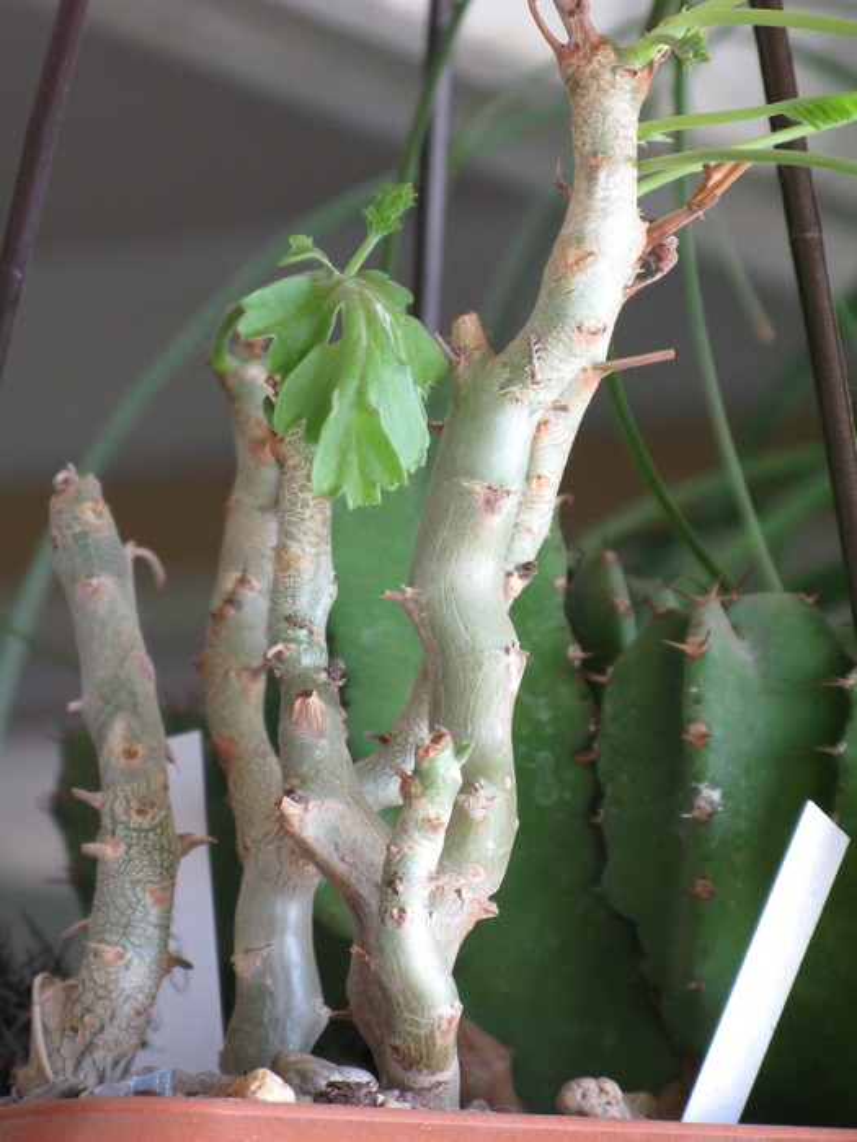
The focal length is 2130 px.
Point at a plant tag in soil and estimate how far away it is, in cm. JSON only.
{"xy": [190, 935], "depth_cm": 43.4}
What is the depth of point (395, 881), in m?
0.35
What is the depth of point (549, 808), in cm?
44.3
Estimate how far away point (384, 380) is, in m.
0.35
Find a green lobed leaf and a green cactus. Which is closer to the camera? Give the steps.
Green lobed leaf: at (350, 364), depth ≈ 35.2 cm
Green cactus: at (735, 824), depth ≈ 41.5 cm
Depths: 35.2 < 41.5
Closer: green lobed leaf
